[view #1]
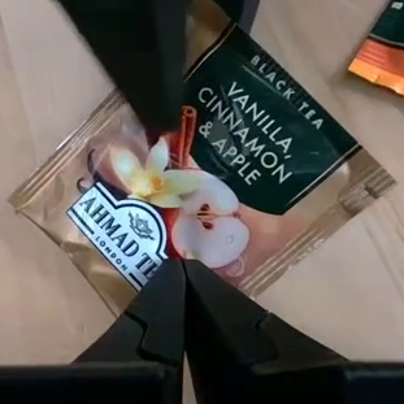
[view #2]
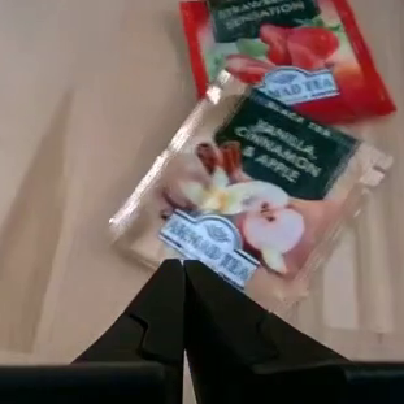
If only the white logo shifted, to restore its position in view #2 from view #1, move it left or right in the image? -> right
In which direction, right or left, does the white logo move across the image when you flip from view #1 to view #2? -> right
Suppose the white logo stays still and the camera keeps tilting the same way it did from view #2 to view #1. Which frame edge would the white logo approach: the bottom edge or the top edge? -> the bottom edge
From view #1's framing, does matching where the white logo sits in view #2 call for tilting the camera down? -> yes
